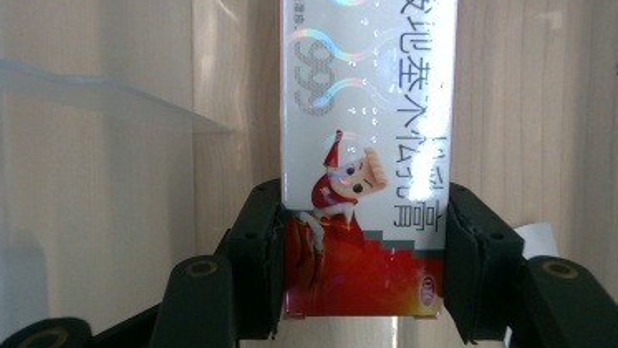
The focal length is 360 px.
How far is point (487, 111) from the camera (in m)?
0.149
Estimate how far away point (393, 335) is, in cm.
15.5
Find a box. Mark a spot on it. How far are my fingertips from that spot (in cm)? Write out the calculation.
Where the fingertips would meet: at (354, 204), depth ≈ 11.2 cm
Box: at (368, 37), depth ≈ 7.0 cm
Forward = object depth - fingertip depth = 7.0 - 11.2 = -4.2 cm
Right of the fingertips ≈ 0.0 cm
Down from the fingertips ≈ -3.5 cm
Total distance = √(forward² + right² + down²) = √((-4.2)² + 0.0² + (-3.5)²) = 5.5 cm
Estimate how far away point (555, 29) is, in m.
0.148
